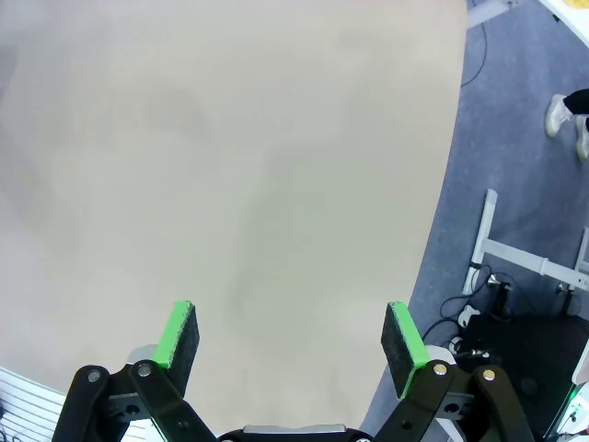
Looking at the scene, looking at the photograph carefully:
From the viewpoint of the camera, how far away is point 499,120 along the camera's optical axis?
136.2cm

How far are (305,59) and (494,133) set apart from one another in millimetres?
1459

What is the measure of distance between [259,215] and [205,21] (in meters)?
0.211

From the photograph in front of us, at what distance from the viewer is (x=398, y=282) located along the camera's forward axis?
1.214 feet

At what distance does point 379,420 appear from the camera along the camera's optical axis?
1393mm

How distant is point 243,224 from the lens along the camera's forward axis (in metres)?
0.326

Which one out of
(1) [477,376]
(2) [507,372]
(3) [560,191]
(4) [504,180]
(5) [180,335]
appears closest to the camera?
(1) [477,376]

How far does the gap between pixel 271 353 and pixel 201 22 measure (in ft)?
1.197

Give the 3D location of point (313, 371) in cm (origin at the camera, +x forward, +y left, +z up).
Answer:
(36.9, -2.0, -17.0)

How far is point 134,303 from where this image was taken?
0.316 meters

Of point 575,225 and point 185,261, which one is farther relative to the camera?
point 575,225

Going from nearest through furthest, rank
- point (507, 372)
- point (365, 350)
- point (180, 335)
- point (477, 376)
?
point (477, 376) < point (180, 335) < point (365, 350) < point (507, 372)

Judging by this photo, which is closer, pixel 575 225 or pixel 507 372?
pixel 507 372

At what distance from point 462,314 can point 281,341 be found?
1463 millimetres

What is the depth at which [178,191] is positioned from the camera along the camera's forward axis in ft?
1.011

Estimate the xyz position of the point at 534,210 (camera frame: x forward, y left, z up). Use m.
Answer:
(1.494, -1.315, 0.100)

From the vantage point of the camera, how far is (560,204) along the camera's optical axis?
153.6 centimetres

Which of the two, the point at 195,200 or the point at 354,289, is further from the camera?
the point at 354,289

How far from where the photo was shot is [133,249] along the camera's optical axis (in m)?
0.308

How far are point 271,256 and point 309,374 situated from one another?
0.506ft

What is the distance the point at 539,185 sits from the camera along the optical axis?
1.477 m

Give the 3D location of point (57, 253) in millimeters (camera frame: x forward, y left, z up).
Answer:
(292, 258, -27)

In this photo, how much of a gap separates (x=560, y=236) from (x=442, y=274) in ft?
3.181
